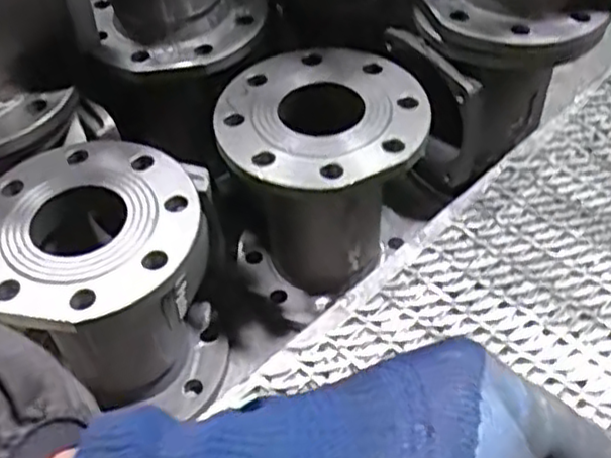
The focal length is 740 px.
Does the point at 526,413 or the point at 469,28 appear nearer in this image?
the point at 526,413

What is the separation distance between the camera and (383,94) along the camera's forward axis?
2.207 ft

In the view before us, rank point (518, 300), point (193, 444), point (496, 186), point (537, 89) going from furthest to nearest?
point (537, 89) → point (496, 186) → point (518, 300) → point (193, 444)

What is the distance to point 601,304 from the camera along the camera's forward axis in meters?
0.548

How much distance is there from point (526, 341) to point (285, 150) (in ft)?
0.822

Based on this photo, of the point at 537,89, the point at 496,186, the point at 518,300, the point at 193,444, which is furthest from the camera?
the point at 537,89

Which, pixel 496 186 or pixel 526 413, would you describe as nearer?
pixel 526 413

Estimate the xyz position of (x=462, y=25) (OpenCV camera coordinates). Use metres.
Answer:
(0.147, -0.192, 0.701)

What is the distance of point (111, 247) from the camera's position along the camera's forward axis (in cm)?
57.9

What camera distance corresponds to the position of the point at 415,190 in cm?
86.0

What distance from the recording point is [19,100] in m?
0.662

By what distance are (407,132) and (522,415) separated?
481 millimetres

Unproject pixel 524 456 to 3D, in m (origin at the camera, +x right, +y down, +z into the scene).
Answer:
(0.048, 0.050, 0.164)

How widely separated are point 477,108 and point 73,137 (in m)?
0.398

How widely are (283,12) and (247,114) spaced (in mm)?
201

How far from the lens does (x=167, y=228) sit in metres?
0.588

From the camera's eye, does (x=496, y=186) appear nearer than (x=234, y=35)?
Yes

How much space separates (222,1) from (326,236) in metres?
0.241

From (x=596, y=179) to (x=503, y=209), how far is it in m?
0.086

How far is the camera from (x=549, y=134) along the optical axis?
0.644 m

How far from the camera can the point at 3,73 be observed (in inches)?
25.28

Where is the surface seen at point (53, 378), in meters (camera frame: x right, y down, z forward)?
(-0.066, 0.039, 0.190)

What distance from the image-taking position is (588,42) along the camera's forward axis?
0.690 m
